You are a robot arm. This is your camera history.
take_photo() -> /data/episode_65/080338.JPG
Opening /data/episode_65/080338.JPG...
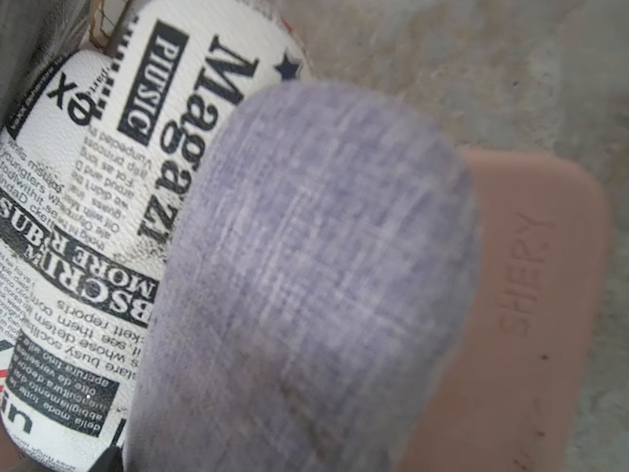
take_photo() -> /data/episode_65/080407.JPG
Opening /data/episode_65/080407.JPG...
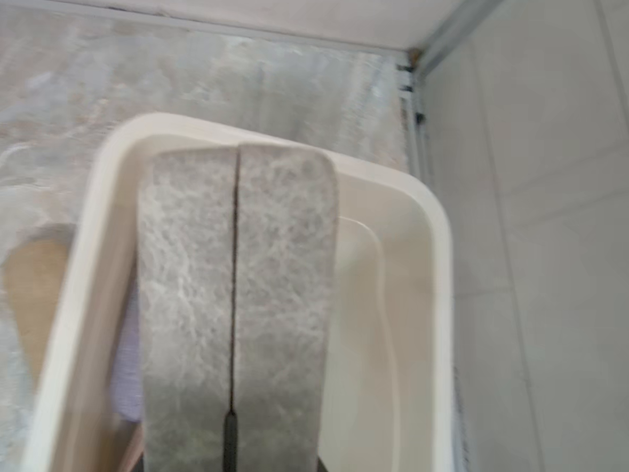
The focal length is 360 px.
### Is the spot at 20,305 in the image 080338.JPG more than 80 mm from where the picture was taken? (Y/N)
Y.

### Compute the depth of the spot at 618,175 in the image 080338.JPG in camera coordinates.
122 mm.

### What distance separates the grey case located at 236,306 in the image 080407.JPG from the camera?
66 mm.

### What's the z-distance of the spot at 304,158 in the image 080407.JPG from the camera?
68 mm.

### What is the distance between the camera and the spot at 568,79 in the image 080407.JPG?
403 mm.

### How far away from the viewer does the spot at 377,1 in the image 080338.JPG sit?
134 mm.

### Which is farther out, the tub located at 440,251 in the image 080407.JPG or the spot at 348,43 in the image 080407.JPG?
The spot at 348,43 in the image 080407.JPG.

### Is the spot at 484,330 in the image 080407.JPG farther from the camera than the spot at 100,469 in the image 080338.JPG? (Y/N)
Y.

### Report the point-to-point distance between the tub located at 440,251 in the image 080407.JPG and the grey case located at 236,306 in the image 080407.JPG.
232 mm.

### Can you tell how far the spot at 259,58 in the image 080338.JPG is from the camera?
90 mm.

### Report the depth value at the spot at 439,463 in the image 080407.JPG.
242 mm.

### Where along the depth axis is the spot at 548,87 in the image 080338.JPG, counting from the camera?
125 mm.

